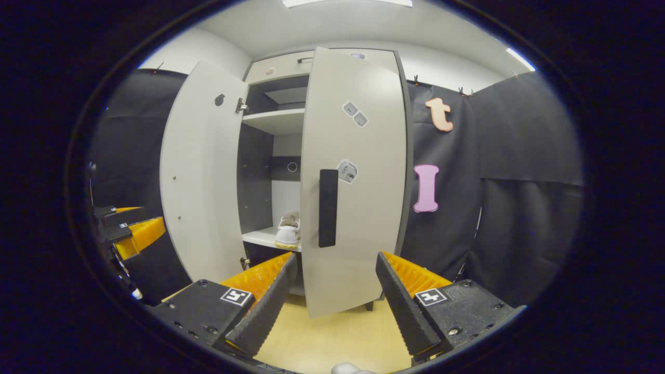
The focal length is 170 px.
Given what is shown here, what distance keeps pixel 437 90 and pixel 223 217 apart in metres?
1.476

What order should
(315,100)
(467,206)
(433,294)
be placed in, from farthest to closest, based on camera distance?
(467,206) → (315,100) → (433,294)

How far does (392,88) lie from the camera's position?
34.7 centimetres

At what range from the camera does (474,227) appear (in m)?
0.853

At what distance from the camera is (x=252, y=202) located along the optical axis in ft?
1.858

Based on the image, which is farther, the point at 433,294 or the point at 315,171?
the point at 315,171

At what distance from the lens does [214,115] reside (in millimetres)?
318

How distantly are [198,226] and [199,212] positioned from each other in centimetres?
4.3

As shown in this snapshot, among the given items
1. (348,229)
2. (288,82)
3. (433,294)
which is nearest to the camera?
(433,294)

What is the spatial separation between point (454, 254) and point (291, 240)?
117.4 centimetres

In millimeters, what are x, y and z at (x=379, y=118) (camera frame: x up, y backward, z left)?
(192, -341, -105)

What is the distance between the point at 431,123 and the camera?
2.826 feet

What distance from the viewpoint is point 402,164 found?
0.379 m

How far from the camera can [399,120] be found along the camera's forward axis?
36.2cm

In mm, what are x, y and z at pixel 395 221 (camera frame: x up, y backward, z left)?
(-86, -394, -154)

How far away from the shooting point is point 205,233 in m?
0.329

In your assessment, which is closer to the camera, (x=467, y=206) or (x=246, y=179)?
(x=246, y=179)

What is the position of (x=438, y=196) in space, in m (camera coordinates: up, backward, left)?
(-0.039, -0.907, -0.662)

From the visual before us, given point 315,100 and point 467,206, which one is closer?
point 315,100

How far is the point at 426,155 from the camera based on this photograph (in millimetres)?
896

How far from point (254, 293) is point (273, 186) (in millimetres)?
695

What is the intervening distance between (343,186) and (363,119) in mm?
172

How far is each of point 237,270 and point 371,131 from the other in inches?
24.51
